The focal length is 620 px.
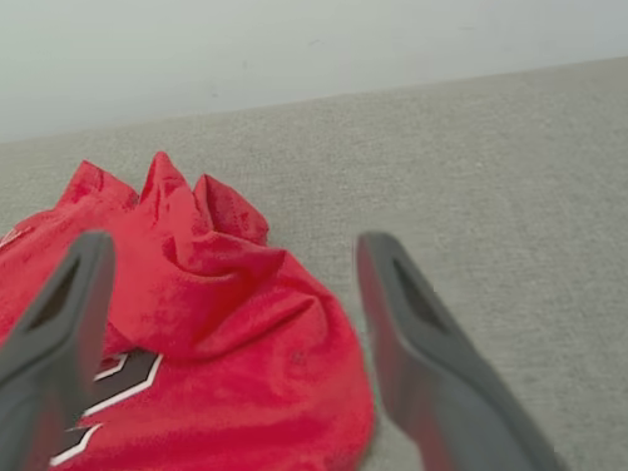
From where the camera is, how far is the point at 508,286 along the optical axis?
0.277 m

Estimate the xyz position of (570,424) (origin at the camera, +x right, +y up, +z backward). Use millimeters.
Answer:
(89, -66, -229)

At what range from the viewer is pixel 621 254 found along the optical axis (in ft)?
0.939

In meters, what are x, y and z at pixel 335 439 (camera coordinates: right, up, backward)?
(0.007, -0.073, -0.226)

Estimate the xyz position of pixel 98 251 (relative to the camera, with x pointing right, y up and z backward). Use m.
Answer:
(-0.035, -0.002, -0.096)

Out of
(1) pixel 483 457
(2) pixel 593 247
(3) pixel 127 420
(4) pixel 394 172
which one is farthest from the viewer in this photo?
(4) pixel 394 172

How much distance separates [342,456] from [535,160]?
8.03 inches

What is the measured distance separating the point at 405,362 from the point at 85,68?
0.591 m

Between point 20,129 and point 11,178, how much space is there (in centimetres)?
25.9

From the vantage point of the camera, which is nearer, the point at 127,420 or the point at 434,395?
the point at 434,395

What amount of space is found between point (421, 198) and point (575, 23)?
13.97 inches

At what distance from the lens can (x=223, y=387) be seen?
0.819ft

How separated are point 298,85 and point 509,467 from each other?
568 millimetres

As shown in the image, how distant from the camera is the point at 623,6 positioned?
0.572 m

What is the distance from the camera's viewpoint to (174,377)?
0.257 meters

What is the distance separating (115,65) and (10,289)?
14.16 inches

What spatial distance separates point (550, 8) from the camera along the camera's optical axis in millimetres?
570

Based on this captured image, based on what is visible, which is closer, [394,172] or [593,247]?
[593,247]

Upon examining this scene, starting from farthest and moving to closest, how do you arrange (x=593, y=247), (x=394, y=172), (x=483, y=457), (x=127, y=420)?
(x=394, y=172) > (x=593, y=247) > (x=127, y=420) > (x=483, y=457)

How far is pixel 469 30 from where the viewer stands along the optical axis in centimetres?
58.1

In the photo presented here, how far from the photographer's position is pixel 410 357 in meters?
0.085

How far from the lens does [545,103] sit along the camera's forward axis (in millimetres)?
398
